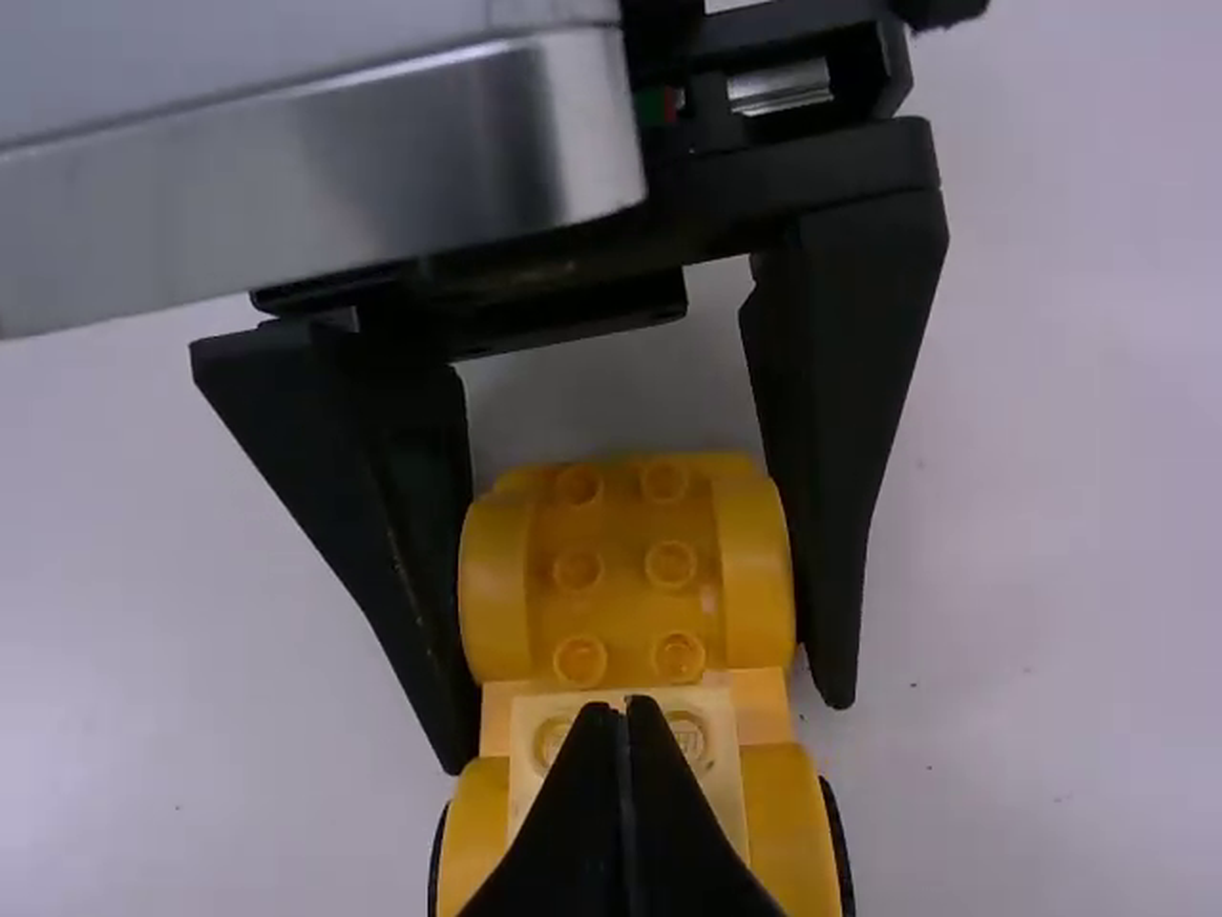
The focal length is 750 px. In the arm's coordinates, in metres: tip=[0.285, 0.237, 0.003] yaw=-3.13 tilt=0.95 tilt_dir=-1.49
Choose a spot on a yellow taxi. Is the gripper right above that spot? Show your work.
Yellow taxi: pixel (629, 575)
Spot straight below the gripper: (643, 779)
Gap right in the image ≈ 0.001 m
Gap up in the image ≈ 0.024 m
Image right, in the arm's axes = (cos(yaw), sin(yaw)) = (cos(-3.13), sin(-3.13)) = (-1.000, -0.012)
Image up, in the arm's axes = (-sin(yaw), cos(yaw)) = (0.012, -1.000)
Move = gap right × image right + gap up × image up = 0.001 × (-1.000, -0.012) + 0.024 × (0.012, -1.000) = (-0.001, -0.024) m
New position = tip + move = (0.285, 0.237) + (-0.001, -0.024) = (0.284, 0.213) m
Distance to move = √((-0.001)² + (-0.024)²) = 0.024 m
Lined up (within 0.02 m)? 0.024 ≥ 0.02, so no
